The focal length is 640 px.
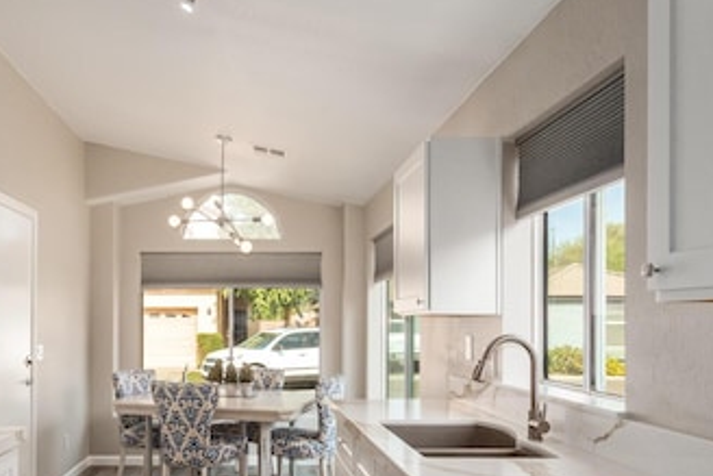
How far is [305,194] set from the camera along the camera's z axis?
20.3 feet

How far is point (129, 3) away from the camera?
300cm

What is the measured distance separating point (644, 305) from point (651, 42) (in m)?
0.84

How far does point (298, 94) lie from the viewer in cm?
366

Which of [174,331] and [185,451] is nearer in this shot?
[185,451]

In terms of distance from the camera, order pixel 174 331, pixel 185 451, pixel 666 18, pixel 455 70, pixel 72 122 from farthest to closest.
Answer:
1. pixel 174 331
2. pixel 72 122
3. pixel 185 451
4. pixel 455 70
5. pixel 666 18

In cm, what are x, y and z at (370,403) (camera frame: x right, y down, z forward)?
(6, 82, 312)

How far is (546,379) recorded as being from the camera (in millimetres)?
2825

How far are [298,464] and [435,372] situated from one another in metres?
2.53

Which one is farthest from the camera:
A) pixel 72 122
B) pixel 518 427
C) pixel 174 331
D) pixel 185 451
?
pixel 174 331

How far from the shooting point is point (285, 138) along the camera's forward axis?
4533 mm

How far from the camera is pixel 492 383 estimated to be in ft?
9.67

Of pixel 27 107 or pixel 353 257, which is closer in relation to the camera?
pixel 27 107

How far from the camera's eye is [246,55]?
3272 mm

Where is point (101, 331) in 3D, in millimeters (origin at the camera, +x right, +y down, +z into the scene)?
(-2408, 875, 5656)

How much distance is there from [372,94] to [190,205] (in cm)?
281

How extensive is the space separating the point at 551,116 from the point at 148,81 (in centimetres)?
242

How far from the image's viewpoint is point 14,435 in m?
2.12

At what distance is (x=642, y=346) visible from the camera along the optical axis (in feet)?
6.33

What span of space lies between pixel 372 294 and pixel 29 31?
145 inches

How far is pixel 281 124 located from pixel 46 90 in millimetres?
1706

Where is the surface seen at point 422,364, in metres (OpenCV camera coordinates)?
(0.40, 0.81, 4.12)

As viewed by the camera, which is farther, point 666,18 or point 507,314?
point 507,314
